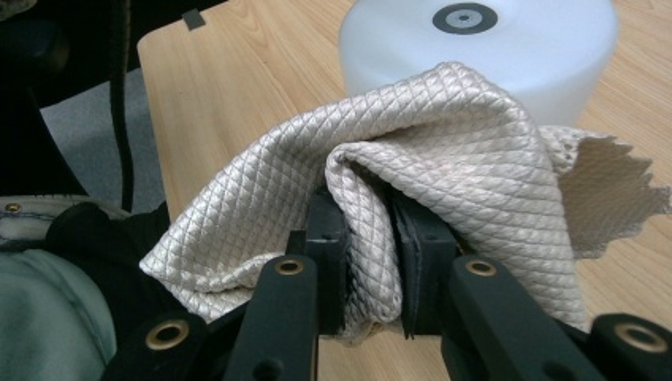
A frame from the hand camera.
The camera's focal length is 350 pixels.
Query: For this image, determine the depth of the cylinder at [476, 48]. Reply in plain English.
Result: The range from the camera to the cylinder at [476, 48] is 103 millimetres.
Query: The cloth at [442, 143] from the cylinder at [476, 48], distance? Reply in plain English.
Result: A string stretched from the cloth at [442, 143] to the cylinder at [476, 48] would measure 43 millimetres.
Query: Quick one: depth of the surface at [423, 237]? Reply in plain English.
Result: The estimated depth of the surface at [423, 237] from the camera is 73 millimetres.
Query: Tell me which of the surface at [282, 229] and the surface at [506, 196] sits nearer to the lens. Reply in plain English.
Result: The surface at [282, 229] and the surface at [506, 196] differ in depth, and the closer of them is the surface at [506, 196].
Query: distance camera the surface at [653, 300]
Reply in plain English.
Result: In this image, the depth of the surface at [653, 300] is roughly 157 millimetres.
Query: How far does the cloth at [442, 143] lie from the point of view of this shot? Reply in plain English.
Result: From the look of it, the cloth at [442, 143] is 81 millimetres from the camera.
